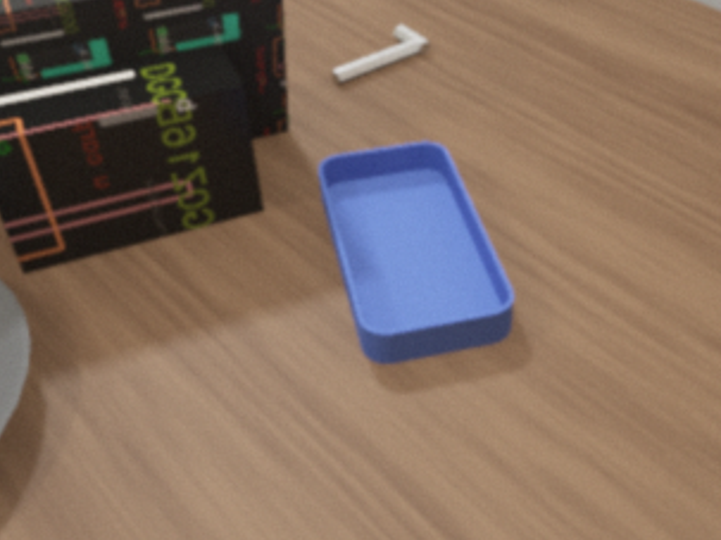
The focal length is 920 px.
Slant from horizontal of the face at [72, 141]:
90 degrees
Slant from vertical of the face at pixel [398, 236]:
90 degrees
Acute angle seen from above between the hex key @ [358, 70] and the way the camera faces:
59 degrees
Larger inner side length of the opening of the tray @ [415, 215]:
118 mm
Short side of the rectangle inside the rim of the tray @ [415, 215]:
58 mm
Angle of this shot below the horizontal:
42 degrees
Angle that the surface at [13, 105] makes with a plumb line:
90 degrees
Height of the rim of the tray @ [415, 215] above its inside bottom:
15 mm
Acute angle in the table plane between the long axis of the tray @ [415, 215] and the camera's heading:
7 degrees
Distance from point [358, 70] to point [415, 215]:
130 mm
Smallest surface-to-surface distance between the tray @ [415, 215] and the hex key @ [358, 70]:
88 mm
